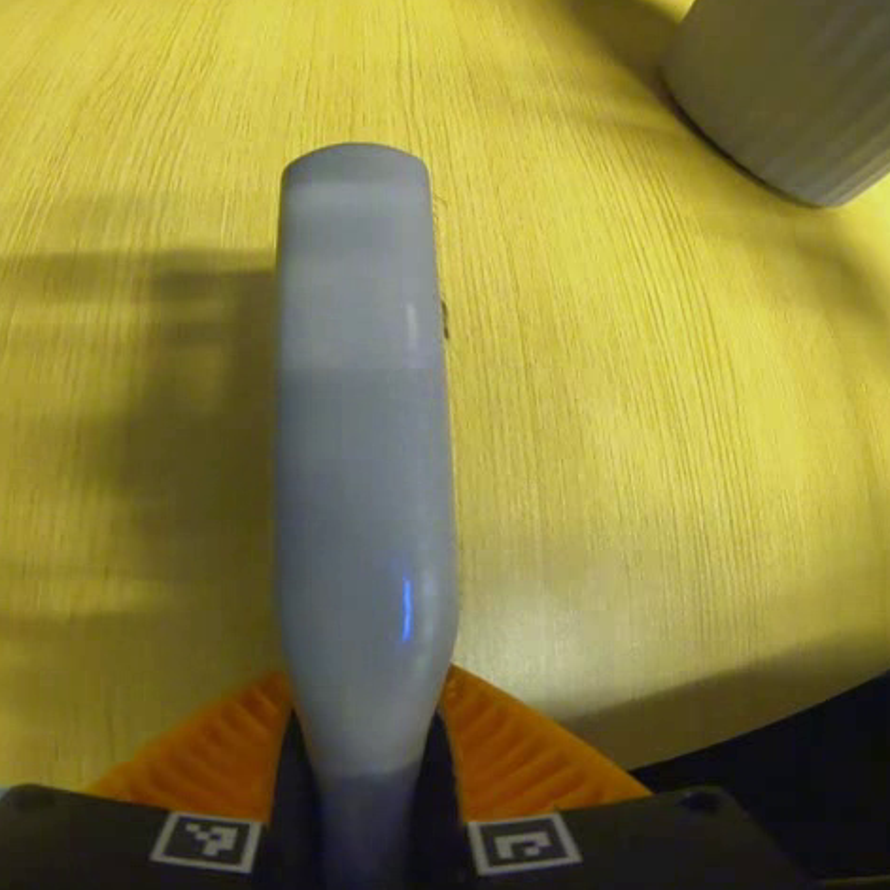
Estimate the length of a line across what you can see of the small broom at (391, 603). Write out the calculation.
Actual span ≈ 3.3 cm
Edge pixels: (276, 605), (458, 602)
Apparent span = √((458 - 276)² + (605 - 602)²) = 182 px
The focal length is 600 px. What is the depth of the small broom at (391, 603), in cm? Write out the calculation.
Distance from the camera = focal length × actual span / apparent span = 600 × 3.3 / 182 = 10.9 cm
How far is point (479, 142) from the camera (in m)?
0.270
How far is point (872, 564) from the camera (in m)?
0.214
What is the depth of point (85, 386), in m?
0.200
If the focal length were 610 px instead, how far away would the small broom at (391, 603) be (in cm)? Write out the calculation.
Distance from the camera = focal length × actual span / apparent span = 610 × 3.3 / 182 = 11.1 cm
